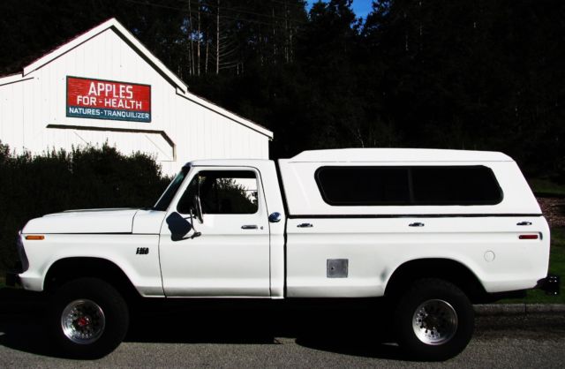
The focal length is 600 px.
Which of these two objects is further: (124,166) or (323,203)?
(124,166)

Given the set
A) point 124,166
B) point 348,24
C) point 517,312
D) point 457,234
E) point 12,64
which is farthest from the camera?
point 348,24

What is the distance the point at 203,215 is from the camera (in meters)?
6.24

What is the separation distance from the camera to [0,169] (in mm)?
11977

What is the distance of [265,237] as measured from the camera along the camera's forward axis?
615 centimetres

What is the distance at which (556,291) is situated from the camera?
6.21 metres

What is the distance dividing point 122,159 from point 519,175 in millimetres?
10361

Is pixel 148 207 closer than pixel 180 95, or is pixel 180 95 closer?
pixel 148 207

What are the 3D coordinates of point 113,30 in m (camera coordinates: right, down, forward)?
(-4.79, -4.37, 17.12)

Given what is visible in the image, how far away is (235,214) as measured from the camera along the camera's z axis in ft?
20.6

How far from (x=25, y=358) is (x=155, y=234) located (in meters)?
1.88

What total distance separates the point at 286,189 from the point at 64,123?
37.4 feet

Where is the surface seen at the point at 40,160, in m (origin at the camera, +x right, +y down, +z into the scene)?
(-5.10, -0.51, 12.72)

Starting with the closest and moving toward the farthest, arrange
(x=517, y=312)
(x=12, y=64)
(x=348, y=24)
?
(x=517, y=312), (x=12, y=64), (x=348, y=24)

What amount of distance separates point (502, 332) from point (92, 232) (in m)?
5.02

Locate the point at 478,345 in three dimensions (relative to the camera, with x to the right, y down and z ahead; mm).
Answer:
(2225, 1825, 6844)

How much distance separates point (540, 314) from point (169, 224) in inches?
202

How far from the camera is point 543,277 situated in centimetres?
612

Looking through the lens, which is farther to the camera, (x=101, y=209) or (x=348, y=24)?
(x=348, y=24)

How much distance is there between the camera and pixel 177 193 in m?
6.30

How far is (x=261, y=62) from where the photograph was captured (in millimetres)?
54625

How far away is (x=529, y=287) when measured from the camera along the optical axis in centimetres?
613

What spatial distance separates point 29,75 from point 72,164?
3.22 meters
